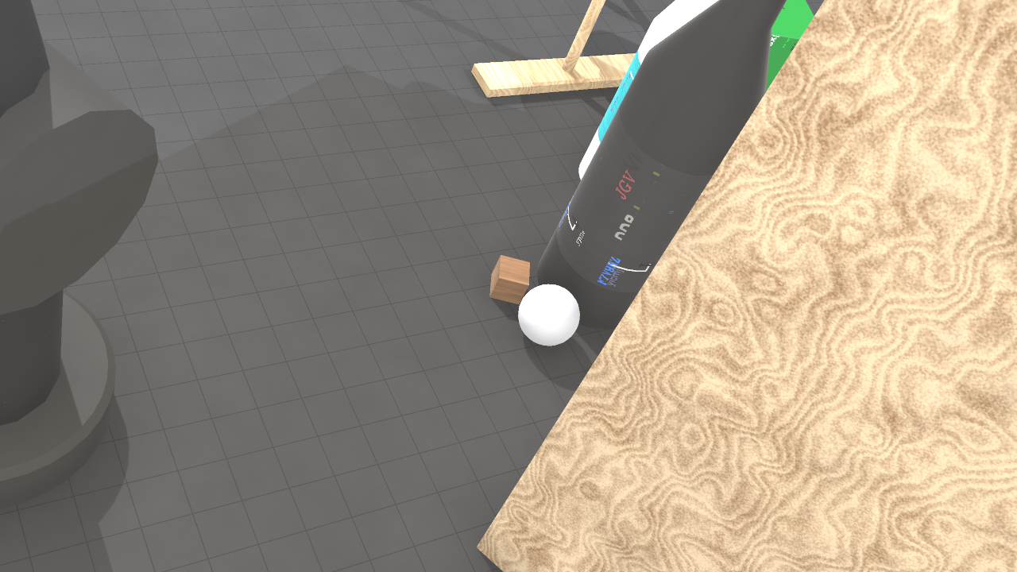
what depth is the point at (435, 376) at
Report lengths in centimetres. Digits only.
69.0
Any idea how far the block at (509, 280) is from the point at (662, 249) (centimetres)? Digits only.
10.2
If you measured from the camera, would the ball at (548, 314) or the point at (605, 388) be closer?
point at (605, 388)
Would the block at (509, 280) be farther from the viewpoint than the point at (821, 1)?
Nope
What's the camera's distance to the point at (71, 282) (centimetres)? Digits only.
47.4
Depth estimate for the point at (401, 469), please. Report lengths in centimetres. Digits only.
64.1
